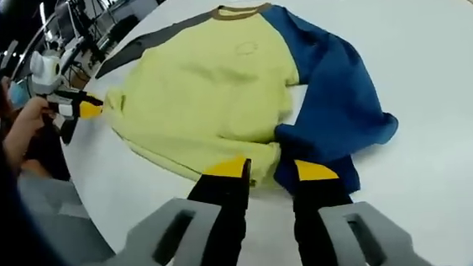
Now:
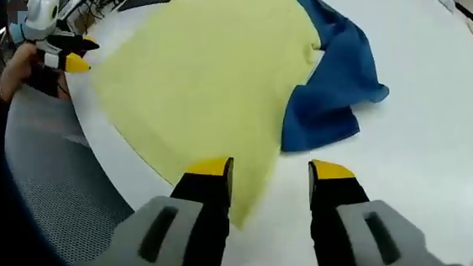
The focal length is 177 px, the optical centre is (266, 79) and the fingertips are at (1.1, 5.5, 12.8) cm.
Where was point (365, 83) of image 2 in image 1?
[365, 119]
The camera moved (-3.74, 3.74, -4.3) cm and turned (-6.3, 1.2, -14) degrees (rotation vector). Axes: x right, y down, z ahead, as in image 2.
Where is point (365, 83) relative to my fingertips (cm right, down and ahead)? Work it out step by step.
Same point in image 1: (365, 119)
Lens distortion: too large to triangulate
Estimated depth: about 19.8 cm
Right of the camera: about 12.4 cm
Down from the camera: about 0.5 cm
From the fingertips = (right, down, depth) - fingertips = (12.4, 0.5, 19.8) - (1.1, 5.5, 12.8) = (11.3, -5.0, 7.0) cm
If I closed now, would that point be between the fingertips? no
